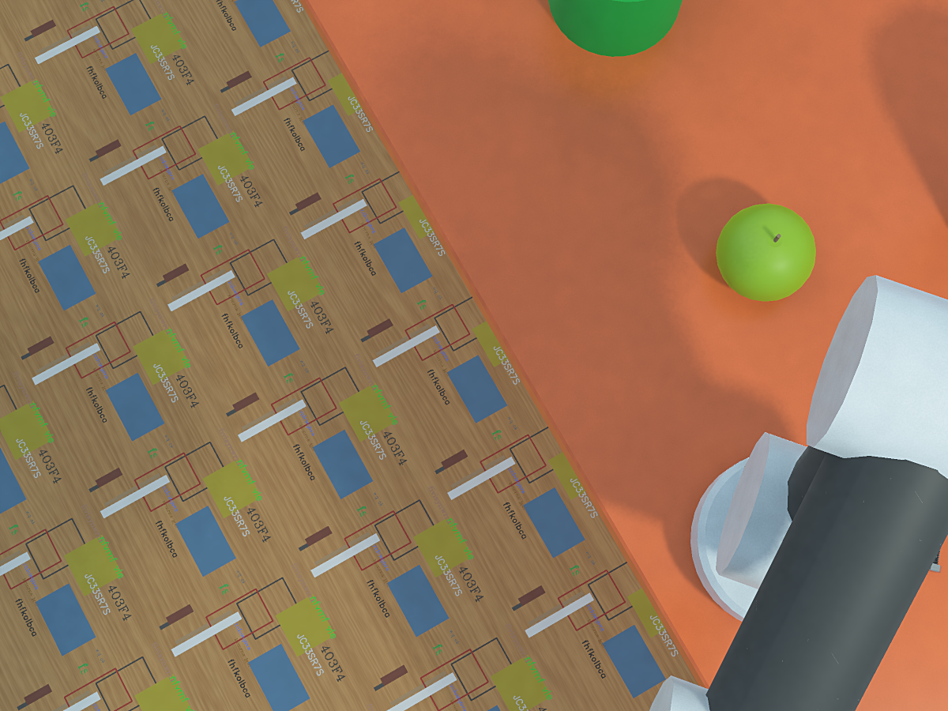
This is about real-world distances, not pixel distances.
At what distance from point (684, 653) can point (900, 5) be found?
1.510 feet

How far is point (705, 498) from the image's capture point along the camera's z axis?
0.84m

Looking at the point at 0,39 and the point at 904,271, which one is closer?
the point at 904,271

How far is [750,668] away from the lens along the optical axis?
0.63m

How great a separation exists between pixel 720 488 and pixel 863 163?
24.7 centimetres

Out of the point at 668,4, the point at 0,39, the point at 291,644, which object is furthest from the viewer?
the point at 0,39

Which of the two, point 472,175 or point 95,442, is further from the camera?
point 95,442

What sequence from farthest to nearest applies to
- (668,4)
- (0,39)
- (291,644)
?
(0,39)
(291,644)
(668,4)

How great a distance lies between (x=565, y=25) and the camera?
0.92 meters

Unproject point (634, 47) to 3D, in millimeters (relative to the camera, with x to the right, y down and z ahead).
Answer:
(107, -206, 915)

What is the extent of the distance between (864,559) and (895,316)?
0.11 metres

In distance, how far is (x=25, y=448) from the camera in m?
1.50

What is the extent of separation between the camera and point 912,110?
36.13 inches

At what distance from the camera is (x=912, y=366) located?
57.9cm

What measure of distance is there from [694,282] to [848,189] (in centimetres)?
12.2

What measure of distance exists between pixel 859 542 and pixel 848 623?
0.04 meters

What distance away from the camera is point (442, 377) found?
151.6cm

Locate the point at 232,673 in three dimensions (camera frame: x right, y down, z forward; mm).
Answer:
(-257, 338, 1456)

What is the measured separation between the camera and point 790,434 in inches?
34.49

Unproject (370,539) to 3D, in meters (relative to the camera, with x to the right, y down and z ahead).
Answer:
(-0.112, 0.200, 1.482)

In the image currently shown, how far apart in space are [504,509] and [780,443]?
30.33 inches

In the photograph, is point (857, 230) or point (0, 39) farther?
point (0, 39)

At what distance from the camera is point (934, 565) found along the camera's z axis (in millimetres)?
851
